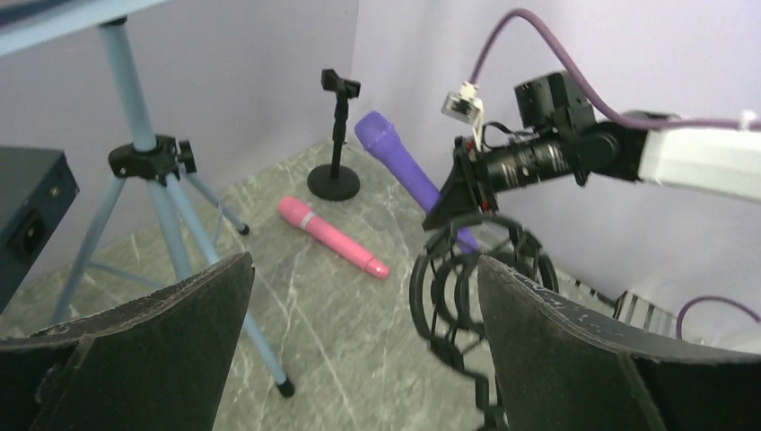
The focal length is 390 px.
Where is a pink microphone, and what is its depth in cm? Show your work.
Location: (294, 210)
Edge pixels: (280, 201), (388, 274)
Size in the image = √((388 − 280)² + (274 − 201)²) = 130 px
True size ≈ 23.6 cm
Distance = focal length × true size / size in the image = 390 × 23.6 / 130 = 70.8 cm
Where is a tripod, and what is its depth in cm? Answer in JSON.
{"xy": [149, 159], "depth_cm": 34.9}
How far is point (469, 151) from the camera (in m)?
0.46
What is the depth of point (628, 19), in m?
0.54
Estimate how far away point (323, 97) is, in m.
0.86
